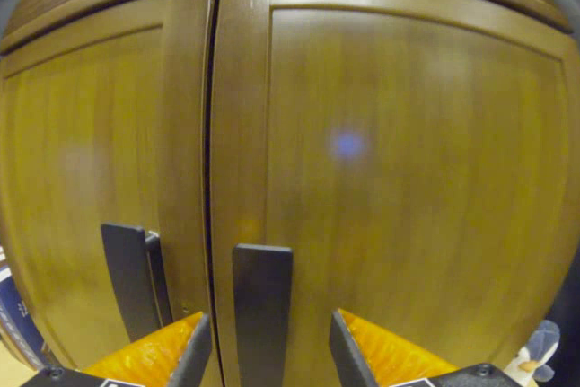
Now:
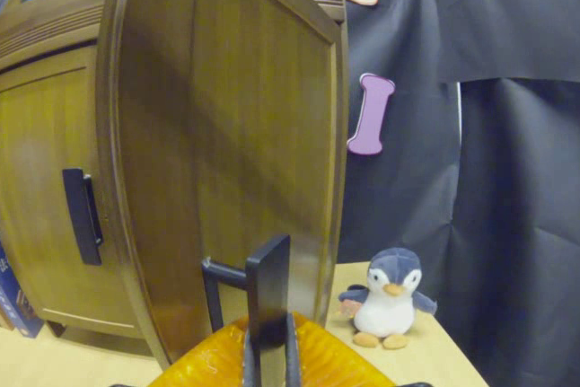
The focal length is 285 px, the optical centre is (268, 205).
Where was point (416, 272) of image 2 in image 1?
[554, 346]
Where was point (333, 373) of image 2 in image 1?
on the gripper
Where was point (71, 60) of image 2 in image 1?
[138, 9]
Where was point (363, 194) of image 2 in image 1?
hidden
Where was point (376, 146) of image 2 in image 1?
hidden
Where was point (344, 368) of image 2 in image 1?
on the gripper
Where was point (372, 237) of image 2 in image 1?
hidden
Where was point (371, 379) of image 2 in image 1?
on the gripper
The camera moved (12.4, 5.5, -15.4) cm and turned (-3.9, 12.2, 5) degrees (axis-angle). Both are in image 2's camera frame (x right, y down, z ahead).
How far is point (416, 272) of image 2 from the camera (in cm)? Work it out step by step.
Match in image 1: (554, 346)
Lens distortion: too large to triangulate
Estimated depth ≈ 44.3 cm
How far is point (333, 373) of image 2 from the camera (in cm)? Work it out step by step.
Match in image 1: it moves with the camera, so can't triangulate
Estimated depth ≈ 8.4 cm
